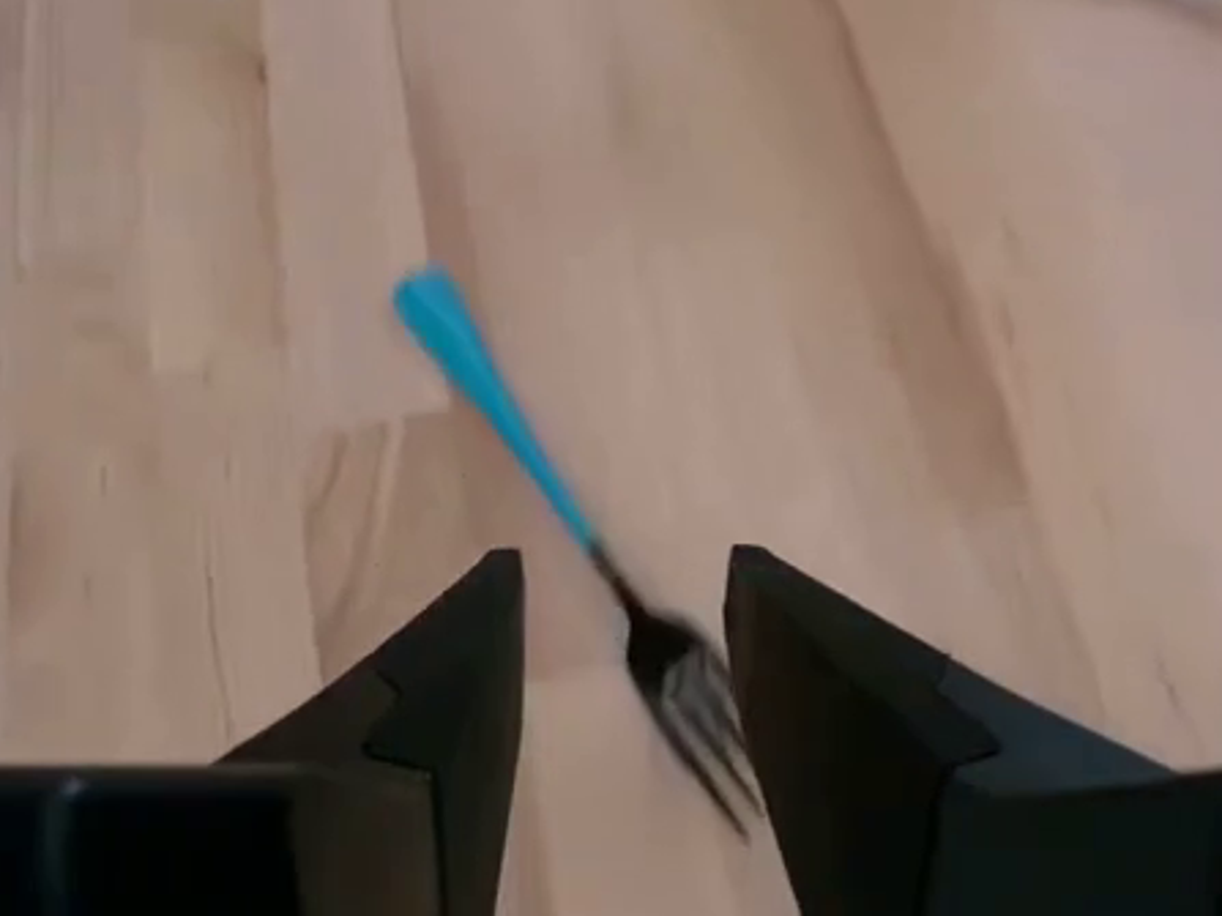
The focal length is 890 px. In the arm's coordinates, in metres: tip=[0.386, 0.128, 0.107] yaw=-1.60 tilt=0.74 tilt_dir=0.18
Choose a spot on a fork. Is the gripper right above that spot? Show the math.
Fork: at (676, 665)
Where the gripper would land: (683, 669)
Offset right in the image ≈ -0.002 m
Offset up in the image ≈ 0.001 m
Image right, in the arm's axes = (cos(yaw), sin(yaw)) = (cos(-1.60), sin(-1.60)) = (-0.029, -1.000)
Image up, in the arm's axes = (-sin(yaw), cos(yaw)) = (1.000, -0.029)
Move = offset right * image right + offset up * image up = -0.002 * (-0.029, -1.000) + 0.001 * (1.000, -0.029) = (0.001, 0.002) m
Goal = tip + move = (0.386, 0.128) + (0.001, 0.002) = (0.387, 0.130) m
Length of the move = sqrt(0.001^2 + 0.002^2) = 0.002 m
Lined up (within 0.02 m)? 0.002 < 0.02, so yes
